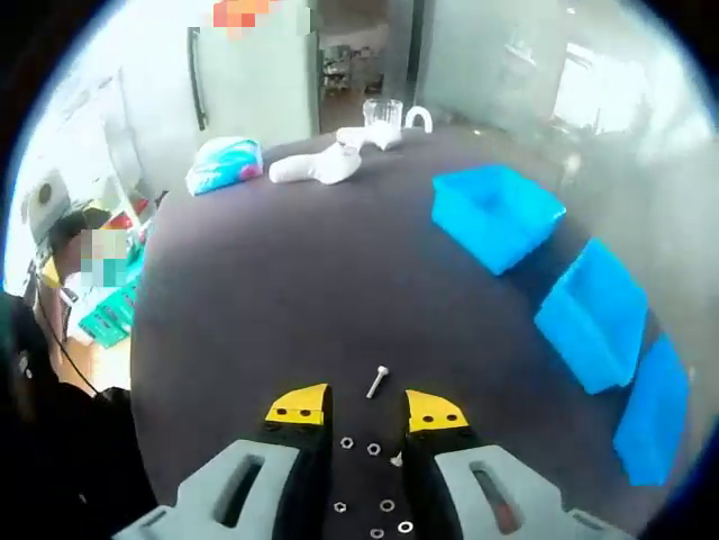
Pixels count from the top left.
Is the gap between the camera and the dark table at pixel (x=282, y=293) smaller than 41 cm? yep
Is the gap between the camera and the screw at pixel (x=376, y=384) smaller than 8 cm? nope
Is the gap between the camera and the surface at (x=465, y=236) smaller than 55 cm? yep
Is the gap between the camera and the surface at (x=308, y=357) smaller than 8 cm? nope
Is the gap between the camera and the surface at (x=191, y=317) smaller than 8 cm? nope
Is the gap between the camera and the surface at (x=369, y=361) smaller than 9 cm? nope
